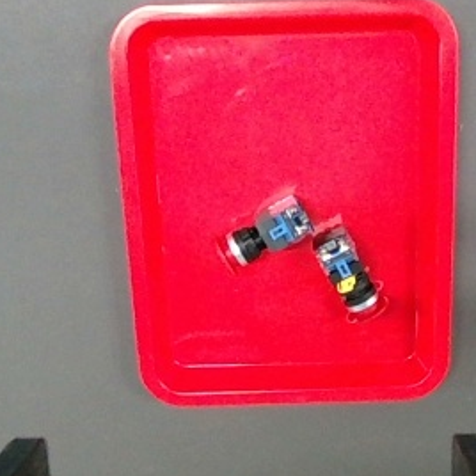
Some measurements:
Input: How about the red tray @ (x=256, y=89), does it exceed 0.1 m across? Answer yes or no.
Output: Yes.
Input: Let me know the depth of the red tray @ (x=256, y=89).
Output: 55.3 cm.
